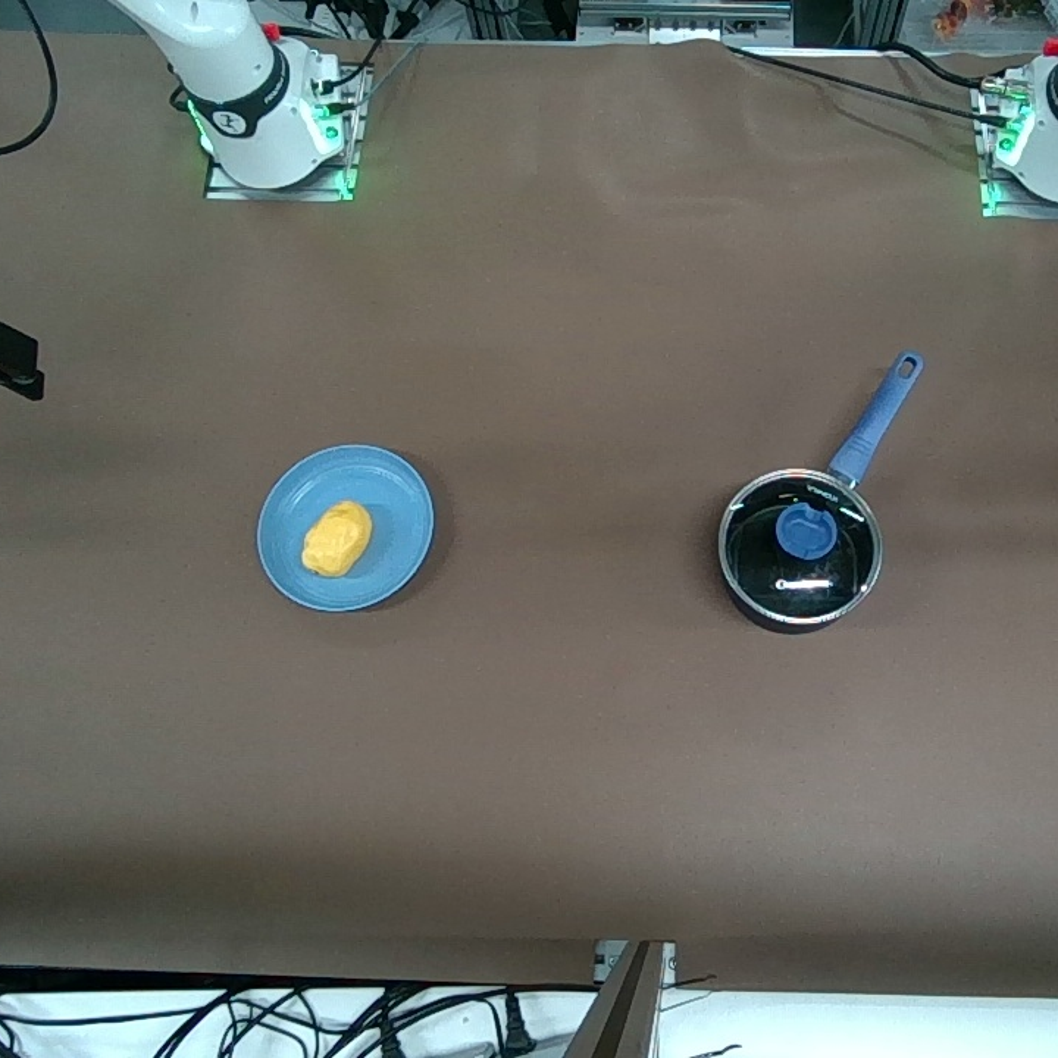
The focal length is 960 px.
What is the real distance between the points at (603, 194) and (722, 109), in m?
0.20
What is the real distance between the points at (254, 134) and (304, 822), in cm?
82.1
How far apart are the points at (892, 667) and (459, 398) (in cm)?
59.9
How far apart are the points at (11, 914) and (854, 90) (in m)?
1.40
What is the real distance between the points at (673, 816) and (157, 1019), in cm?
54.8
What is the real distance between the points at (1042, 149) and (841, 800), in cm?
83.6
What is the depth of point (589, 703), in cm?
104.6
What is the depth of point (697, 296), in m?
1.21
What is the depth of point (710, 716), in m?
1.04
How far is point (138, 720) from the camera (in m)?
1.04
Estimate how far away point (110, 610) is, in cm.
107.5
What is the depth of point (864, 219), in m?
1.24
